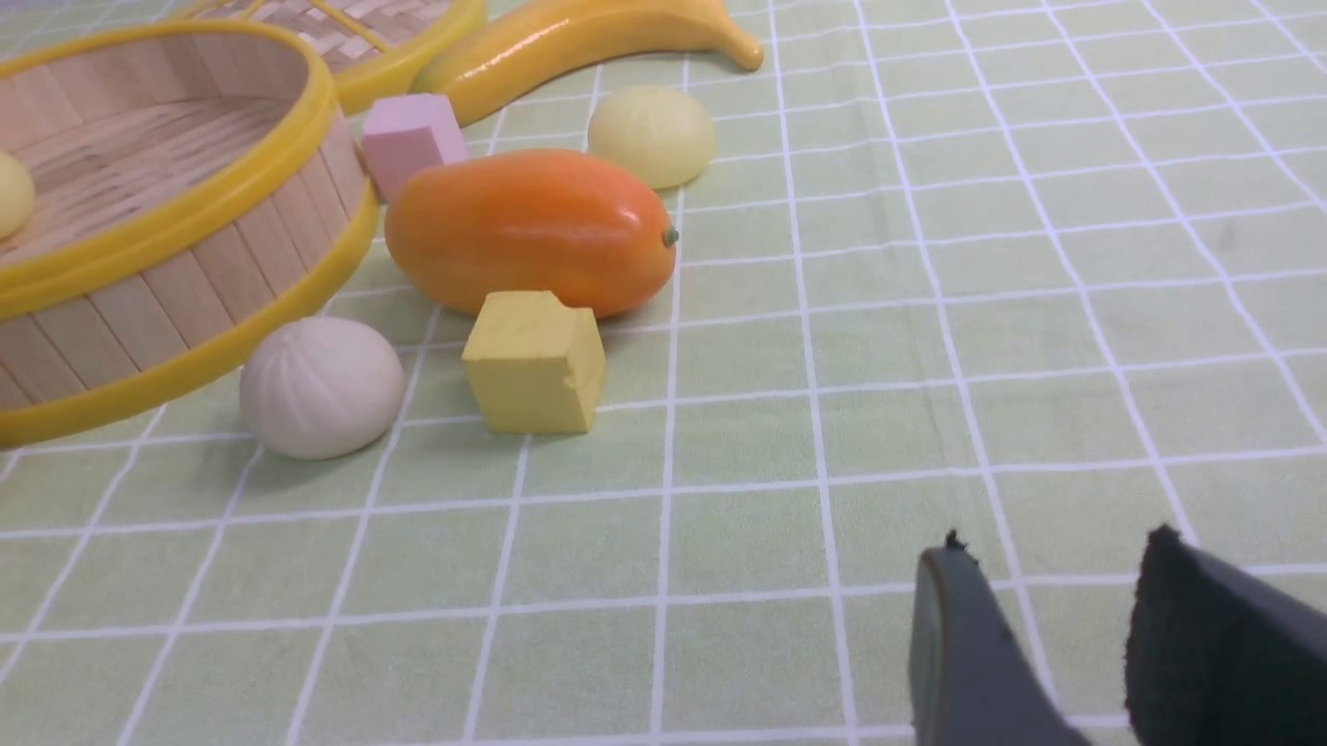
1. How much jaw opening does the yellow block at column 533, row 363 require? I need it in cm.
The estimated width of the yellow block at column 533, row 363 is 4.8 centimetres.
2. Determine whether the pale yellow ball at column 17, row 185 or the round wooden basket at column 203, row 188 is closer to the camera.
Depth-wise, of the pale yellow ball at column 17, row 185 and the round wooden basket at column 203, row 188, the nearer is the round wooden basket.
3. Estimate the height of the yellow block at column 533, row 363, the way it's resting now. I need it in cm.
The yellow block at column 533, row 363 rises 3.3 centimetres from the tabletop.
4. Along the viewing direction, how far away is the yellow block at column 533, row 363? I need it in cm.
The distance between the lens and the yellow block at column 533, row 363 is 29.4 centimetres.
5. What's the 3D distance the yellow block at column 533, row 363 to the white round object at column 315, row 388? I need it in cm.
The straight-line distance between the yellow block at column 533, row 363 and the white round object at column 315, row 388 is 7.2 centimetres.
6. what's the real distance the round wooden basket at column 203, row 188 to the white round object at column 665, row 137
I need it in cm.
A straight line from the round wooden basket at column 203, row 188 to the white round object at column 665, row 137 would be 17.8 centimetres long.
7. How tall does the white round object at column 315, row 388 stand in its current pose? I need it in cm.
As it sits, the white round object at column 315, row 388 is 3.9 centimetres tall.
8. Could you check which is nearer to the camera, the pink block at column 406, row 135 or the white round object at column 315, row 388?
Depth-wise, of the pink block at column 406, row 135 and the white round object at column 315, row 388, the nearer is the white round object.
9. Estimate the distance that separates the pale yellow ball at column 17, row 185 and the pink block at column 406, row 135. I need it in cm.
The pale yellow ball at column 17, row 185 and the pink block at column 406, row 135 are 16.5 centimetres apart.
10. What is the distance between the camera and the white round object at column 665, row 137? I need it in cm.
The distance between the lens and the white round object at column 665, row 137 is 40.0 centimetres.
